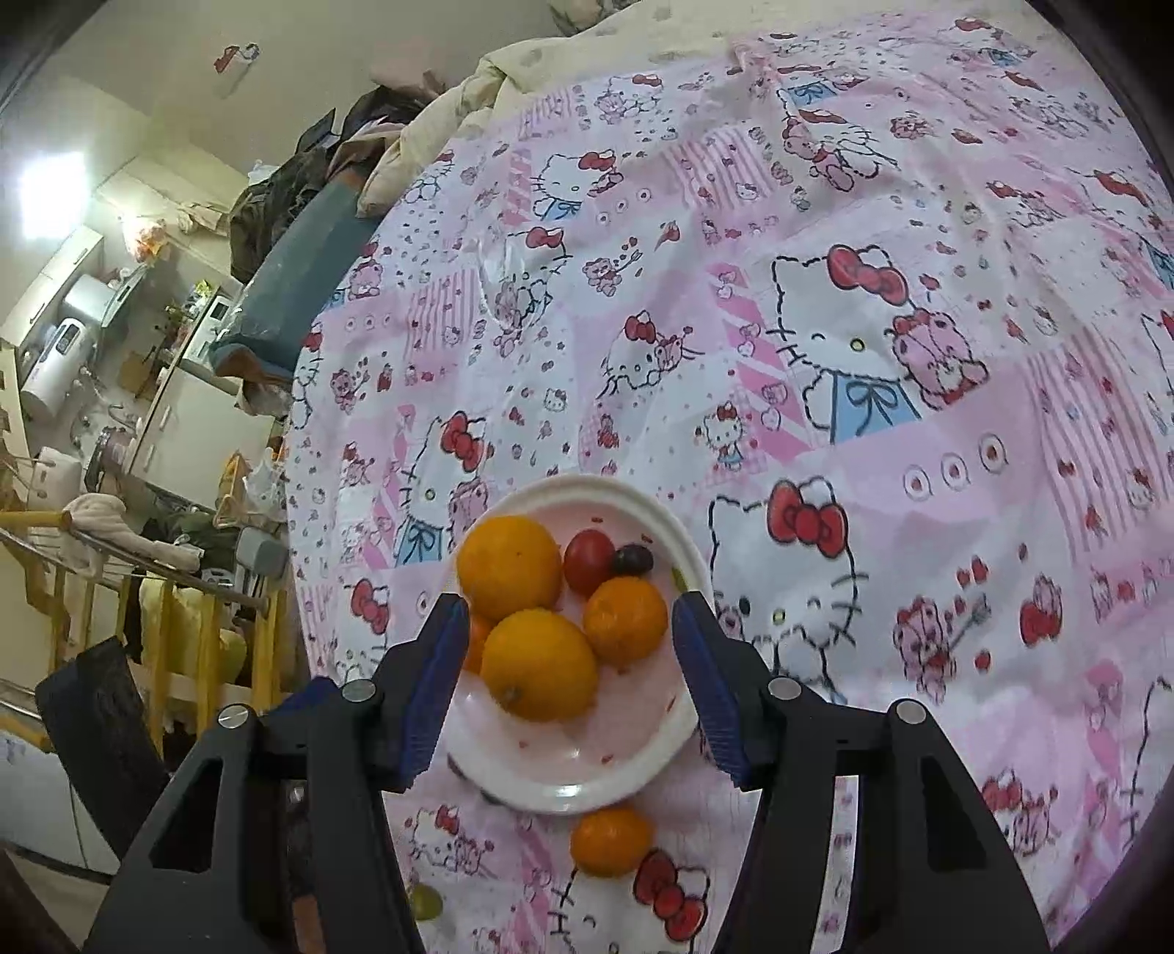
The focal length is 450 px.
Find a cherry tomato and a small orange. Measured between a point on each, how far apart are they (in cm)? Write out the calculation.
Cherry tomato: pixel (588, 555), depth ≈ 24.9 cm
Small orange: pixel (625, 614), depth ≈ 21.6 cm
Gap across the image ≈ 3.0 cm
Depth gap = 24.9 - 21.6 = 3.3 cm
Straight-line distance = √(gap across the image² + depth gap²) = √(3.0² + 3.3²) = 4.5 cm
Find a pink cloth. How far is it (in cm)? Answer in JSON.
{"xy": [845, 293], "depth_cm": 21.4}
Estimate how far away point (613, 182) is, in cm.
36.1
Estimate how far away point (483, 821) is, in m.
0.236
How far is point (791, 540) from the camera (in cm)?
19.7
